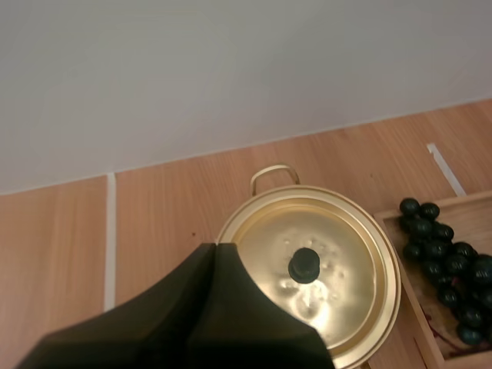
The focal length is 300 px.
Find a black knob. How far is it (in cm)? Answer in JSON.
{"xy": [305, 265], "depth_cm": 24.9}
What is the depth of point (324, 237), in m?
0.287
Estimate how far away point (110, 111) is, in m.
0.329
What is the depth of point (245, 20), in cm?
27.0
